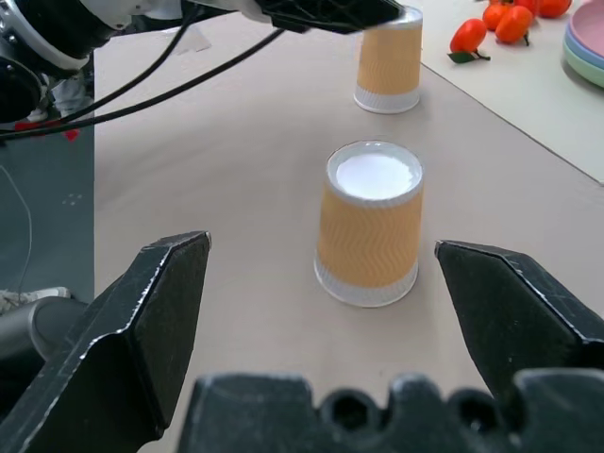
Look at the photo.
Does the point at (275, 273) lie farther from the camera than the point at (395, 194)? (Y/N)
Y
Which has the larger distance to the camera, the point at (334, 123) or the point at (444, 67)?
point at (444, 67)
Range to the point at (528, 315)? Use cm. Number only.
6.7
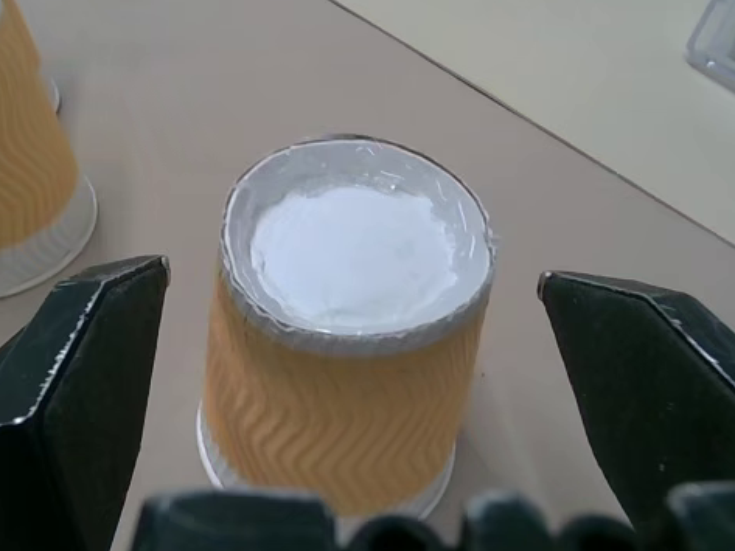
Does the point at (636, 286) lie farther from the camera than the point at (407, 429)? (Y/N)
N
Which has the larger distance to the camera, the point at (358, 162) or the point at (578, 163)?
point at (578, 163)
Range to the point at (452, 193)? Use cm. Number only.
13.6
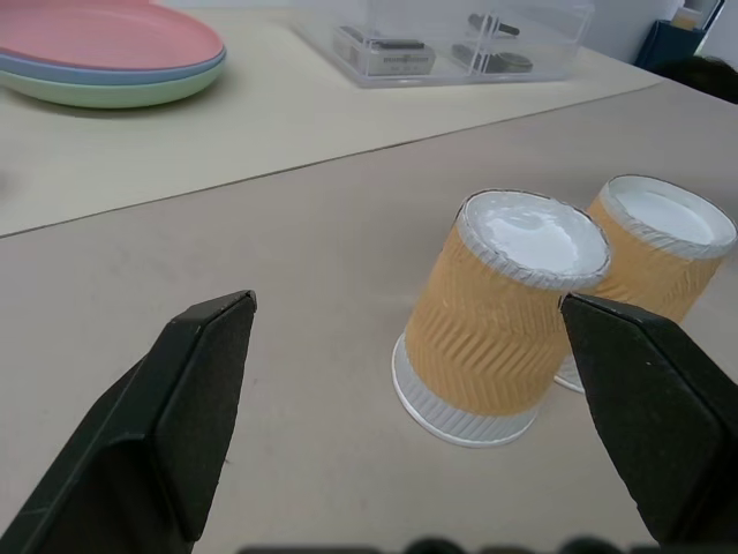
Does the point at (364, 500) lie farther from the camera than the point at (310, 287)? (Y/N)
N
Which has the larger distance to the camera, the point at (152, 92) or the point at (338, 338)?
point at (152, 92)
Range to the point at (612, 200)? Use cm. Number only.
18.6
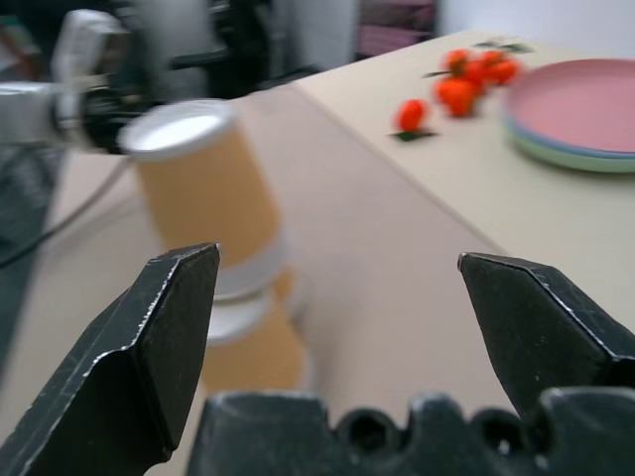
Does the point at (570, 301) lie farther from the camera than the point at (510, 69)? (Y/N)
N
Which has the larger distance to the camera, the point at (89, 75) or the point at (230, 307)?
point at (89, 75)
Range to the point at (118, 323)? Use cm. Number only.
6.1
